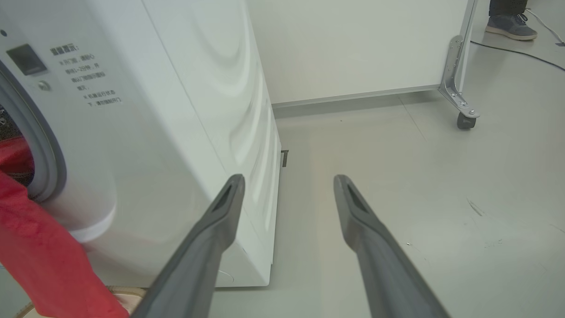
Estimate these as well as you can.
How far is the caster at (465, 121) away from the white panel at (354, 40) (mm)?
413 millimeters

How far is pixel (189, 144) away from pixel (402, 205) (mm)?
518 millimeters

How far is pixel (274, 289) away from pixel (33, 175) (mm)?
427 millimeters

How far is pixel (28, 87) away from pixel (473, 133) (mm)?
942 millimeters

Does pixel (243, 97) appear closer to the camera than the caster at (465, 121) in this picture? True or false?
true

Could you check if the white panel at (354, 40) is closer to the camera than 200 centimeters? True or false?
true

